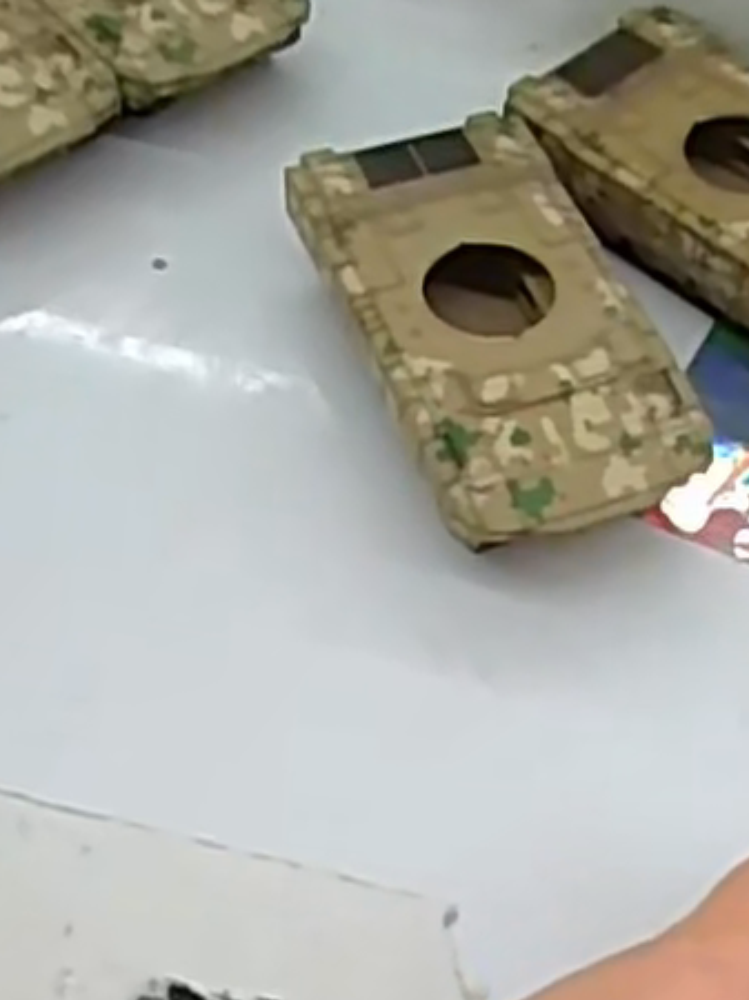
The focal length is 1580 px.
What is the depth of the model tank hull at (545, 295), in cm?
29.9
